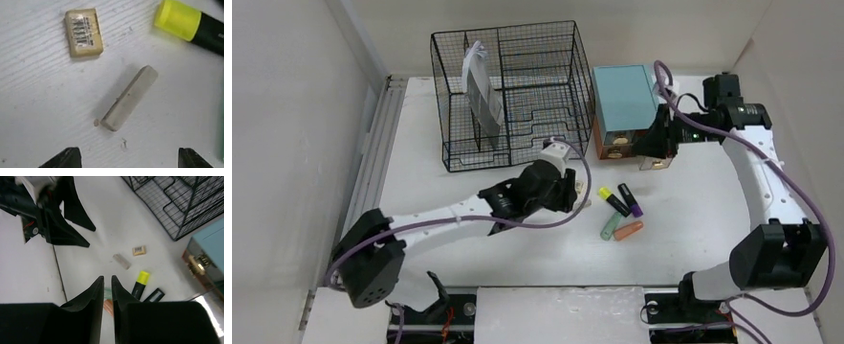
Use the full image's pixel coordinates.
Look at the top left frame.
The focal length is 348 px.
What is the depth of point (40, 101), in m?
0.251
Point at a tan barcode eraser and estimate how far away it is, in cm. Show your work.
Position in the image: (83, 32)
Edges: (78, 10), (88, 57)
Size in the image = sqrt((88 - 78)^2 + (57 - 10)^2) = 48 px
True size ≈ 3.4 cm
Depth = focal length * true size / size in the image = 348 * 3.4 / 48 = 24.7 cm
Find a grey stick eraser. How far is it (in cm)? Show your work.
Position in the image: (129, 97)
Edges: (107, 128), (153, 68)
Size in the image = sqrt((153 - 107)^2 + (128 - 68)^2) = 76 px
True size ≈ 5.7 cm
Depth = focal length * true size / size in the image = 348 * 5.7 / 76 = 26.1 cm
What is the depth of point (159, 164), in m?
0.275
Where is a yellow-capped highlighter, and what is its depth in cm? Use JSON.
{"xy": [209, 32], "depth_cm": 27.9}
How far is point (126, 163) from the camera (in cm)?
26.7
